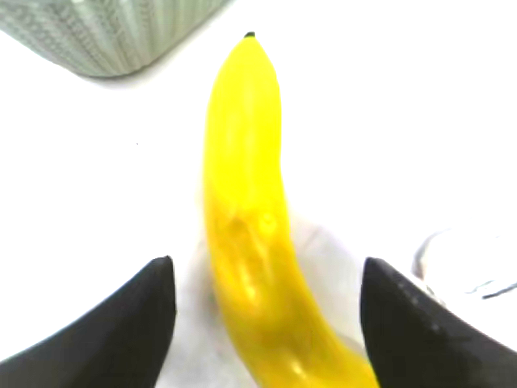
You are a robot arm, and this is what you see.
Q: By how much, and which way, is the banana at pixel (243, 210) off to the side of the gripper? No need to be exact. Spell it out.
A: left nine millimetres
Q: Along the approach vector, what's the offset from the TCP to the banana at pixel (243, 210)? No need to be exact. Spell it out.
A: thirty-four millimetres
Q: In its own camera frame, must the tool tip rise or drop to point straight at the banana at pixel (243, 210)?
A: up
